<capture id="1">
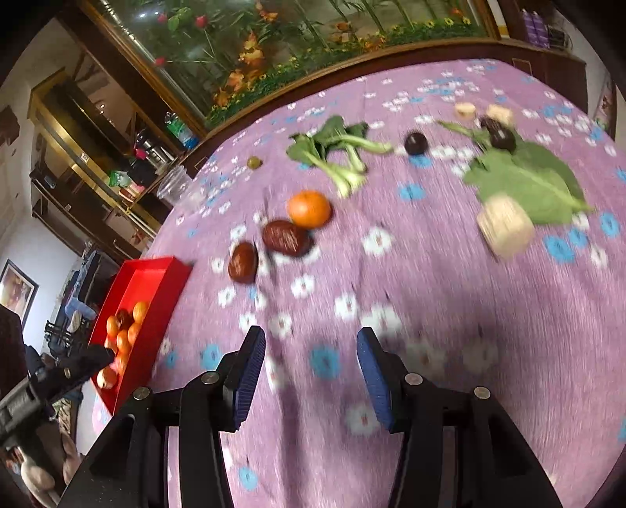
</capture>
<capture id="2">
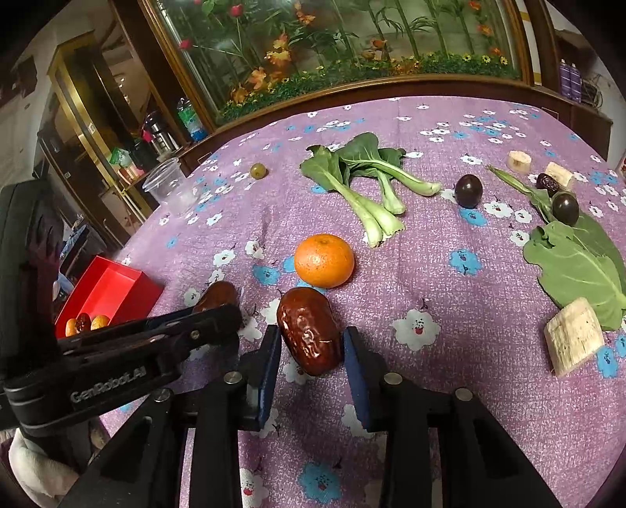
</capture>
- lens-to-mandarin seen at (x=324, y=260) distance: 139 mm
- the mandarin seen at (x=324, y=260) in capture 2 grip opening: 37 mm
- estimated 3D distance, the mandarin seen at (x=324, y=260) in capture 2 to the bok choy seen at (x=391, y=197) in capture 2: 89 mm
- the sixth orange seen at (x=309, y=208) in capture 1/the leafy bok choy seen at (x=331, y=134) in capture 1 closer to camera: the sixth orange
